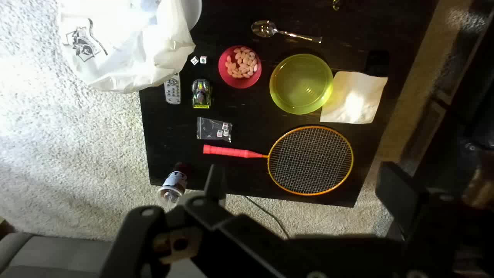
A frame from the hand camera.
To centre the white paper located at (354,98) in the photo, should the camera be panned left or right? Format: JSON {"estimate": "right"}
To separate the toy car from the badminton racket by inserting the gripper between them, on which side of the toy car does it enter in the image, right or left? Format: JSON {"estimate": "right"}
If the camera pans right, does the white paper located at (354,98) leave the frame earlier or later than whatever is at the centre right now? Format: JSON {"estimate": "later"}
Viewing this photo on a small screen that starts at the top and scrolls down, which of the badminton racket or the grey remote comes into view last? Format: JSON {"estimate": "the badminton racket"}
